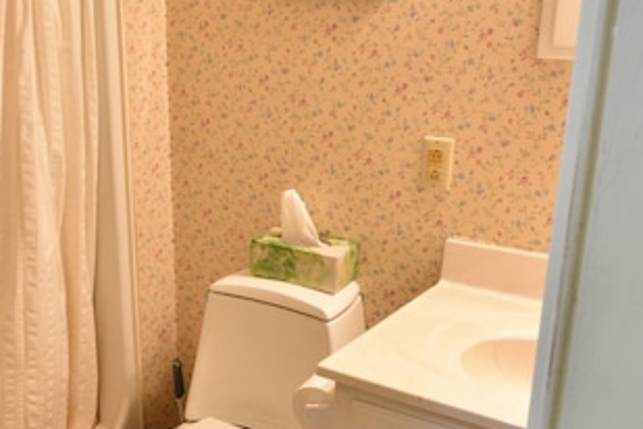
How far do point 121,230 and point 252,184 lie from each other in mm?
368

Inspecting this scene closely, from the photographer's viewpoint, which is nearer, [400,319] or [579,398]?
[579,398]

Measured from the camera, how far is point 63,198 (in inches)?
79.7

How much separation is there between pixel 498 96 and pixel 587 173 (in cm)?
138

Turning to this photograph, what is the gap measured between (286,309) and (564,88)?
74 centimetres

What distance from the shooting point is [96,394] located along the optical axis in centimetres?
226

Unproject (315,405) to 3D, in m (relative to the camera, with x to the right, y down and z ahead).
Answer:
(-0.01, 0.38, 1.62)

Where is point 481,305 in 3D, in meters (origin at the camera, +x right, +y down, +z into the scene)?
(0.33, 0.19, 1.78)

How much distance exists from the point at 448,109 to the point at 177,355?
43.9 inches

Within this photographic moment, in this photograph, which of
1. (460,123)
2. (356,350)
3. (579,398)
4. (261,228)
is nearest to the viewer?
(579,398)

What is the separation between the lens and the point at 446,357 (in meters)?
1.54

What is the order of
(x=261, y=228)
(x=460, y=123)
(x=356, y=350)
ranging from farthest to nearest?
(x=261, y=228), (x=460, y=123), (x=356, y=350)

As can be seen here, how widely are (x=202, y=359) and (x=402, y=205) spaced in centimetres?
63

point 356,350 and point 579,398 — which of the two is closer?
point 579,398

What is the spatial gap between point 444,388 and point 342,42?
2.86 feet

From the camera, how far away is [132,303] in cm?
221

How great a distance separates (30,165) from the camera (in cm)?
189

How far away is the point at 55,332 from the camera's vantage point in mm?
2041

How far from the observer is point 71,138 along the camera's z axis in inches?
79.3

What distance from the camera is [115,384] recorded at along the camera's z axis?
225 cm

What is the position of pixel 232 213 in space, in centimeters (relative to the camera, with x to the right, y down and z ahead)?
(-24, 0, 220)

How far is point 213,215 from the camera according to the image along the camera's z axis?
7.32ft

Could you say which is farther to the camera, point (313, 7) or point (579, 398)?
point (313, 7)
